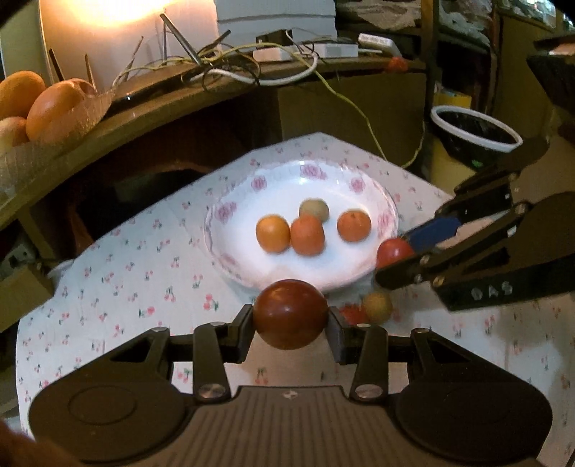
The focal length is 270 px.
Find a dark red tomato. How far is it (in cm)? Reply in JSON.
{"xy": [290, 319], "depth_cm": 12.7}
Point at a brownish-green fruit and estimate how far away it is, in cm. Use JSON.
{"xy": [314, 210], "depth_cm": 25.4}
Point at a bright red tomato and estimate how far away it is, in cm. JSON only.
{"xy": [393, 251], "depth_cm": 17.1}
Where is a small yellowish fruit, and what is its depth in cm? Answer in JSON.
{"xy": [377, 305], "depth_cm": 18.6}
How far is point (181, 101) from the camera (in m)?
0.27
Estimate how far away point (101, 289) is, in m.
0.24
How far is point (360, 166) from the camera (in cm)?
34.3
